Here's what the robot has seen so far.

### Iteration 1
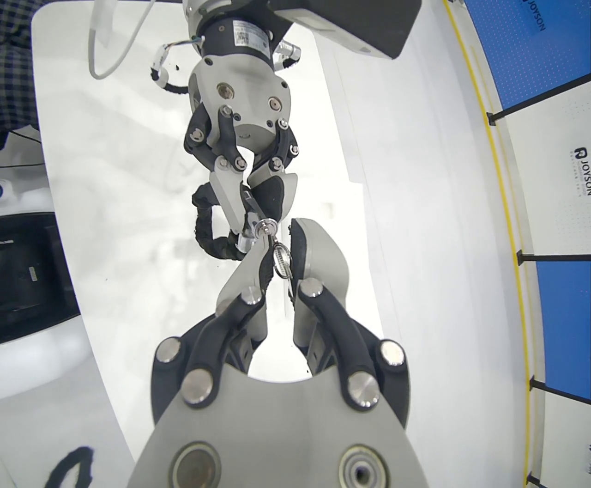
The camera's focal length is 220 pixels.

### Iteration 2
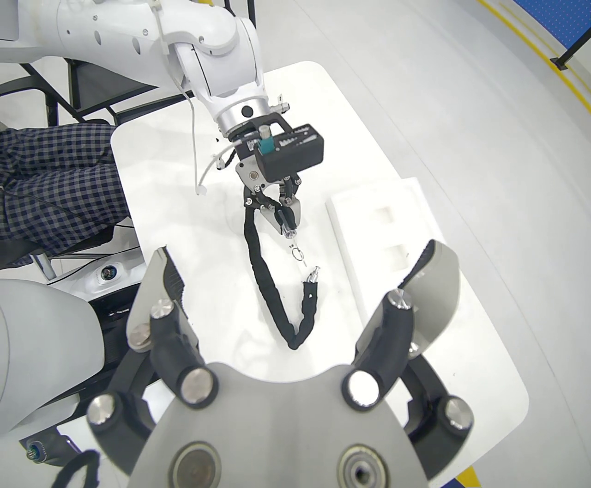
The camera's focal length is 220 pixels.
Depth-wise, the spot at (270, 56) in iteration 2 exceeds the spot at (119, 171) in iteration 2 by 1.0 m.
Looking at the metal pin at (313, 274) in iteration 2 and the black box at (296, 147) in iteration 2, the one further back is the metal pin.
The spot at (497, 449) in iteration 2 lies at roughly 0.8 m from the camera.
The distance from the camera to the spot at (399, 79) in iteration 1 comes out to 1.6 m.
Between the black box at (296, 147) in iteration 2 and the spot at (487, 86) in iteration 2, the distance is 2.1 m.
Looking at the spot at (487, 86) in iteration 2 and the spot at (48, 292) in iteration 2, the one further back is the spot at (487, 86) in iteration 2.
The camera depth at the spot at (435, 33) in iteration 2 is 1.6 m.
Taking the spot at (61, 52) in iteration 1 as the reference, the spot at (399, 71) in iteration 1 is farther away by 1.3 m.
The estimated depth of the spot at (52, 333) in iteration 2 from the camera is 0.3 m.
